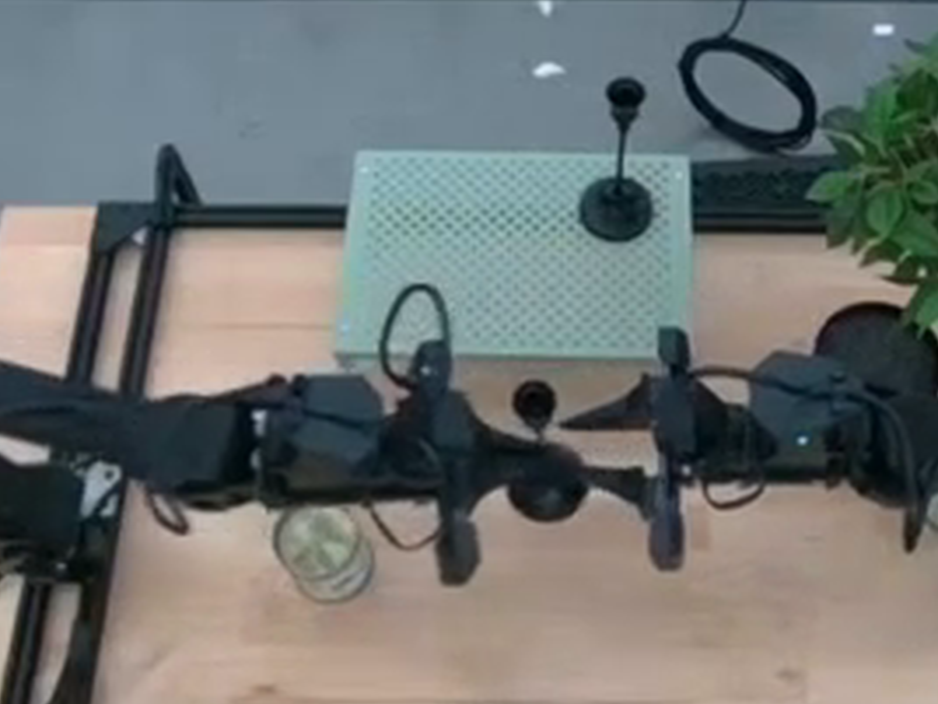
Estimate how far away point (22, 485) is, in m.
0.886
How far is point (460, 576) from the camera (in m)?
0.784
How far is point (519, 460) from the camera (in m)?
0.839
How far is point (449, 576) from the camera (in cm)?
78.5
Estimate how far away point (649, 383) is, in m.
0.854
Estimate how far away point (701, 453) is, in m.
0.770
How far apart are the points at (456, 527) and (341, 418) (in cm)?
12.4
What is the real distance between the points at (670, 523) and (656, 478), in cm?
4.8
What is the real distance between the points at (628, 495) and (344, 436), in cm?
24.8
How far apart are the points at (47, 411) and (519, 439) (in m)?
0.329
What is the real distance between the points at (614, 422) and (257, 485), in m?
0.282
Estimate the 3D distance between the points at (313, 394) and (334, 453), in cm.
4.3
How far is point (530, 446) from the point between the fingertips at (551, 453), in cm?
2.1
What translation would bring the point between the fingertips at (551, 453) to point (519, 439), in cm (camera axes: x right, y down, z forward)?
-2.4, -1.2, -1.4
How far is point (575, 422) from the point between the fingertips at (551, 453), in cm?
3.1
